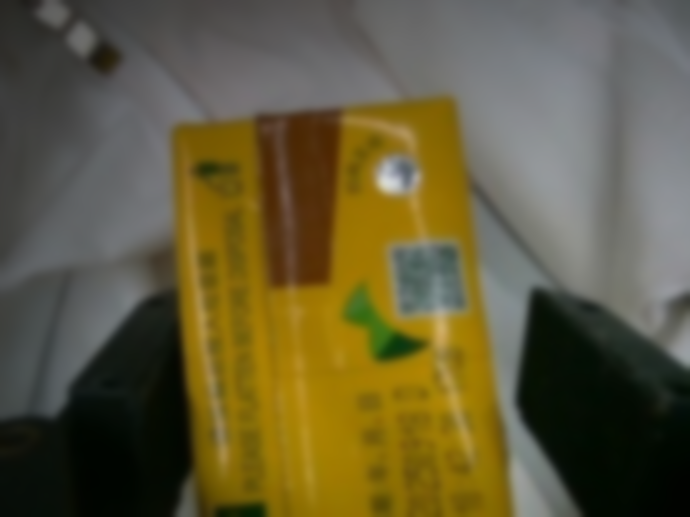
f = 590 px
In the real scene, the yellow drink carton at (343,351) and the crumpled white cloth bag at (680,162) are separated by 121 mm, point to point.
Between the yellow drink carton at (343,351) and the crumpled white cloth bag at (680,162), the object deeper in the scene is the crumpled white cloth bag.
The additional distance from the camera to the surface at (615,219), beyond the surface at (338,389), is 93 mm.
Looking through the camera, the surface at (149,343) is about 74 mm away.
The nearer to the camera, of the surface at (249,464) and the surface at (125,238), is the surface at (249,464).
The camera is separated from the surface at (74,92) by 169 mm.
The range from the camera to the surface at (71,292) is 160 mm.
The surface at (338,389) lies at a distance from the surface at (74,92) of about 141 mm.
